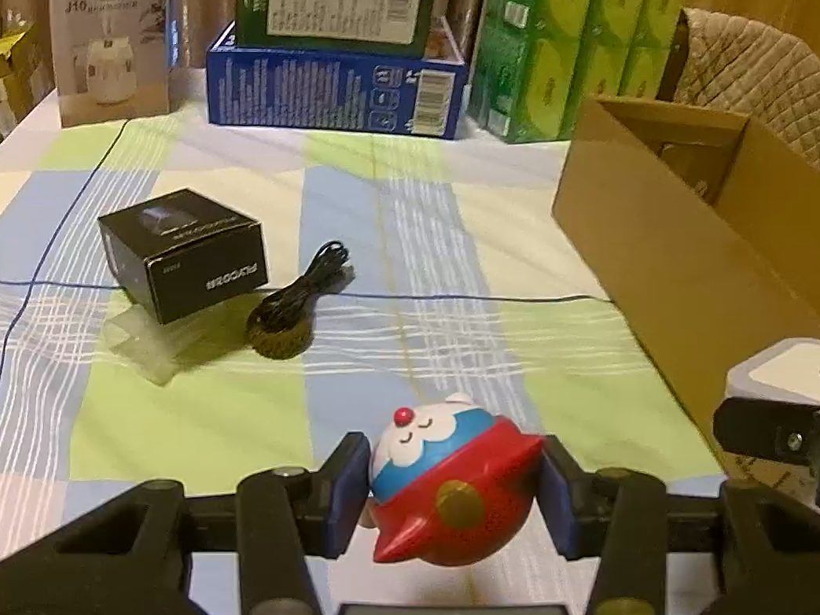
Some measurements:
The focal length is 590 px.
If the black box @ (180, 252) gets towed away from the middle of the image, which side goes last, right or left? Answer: Right
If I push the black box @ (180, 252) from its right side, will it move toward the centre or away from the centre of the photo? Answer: Away from the centre
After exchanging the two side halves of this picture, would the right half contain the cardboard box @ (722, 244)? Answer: No
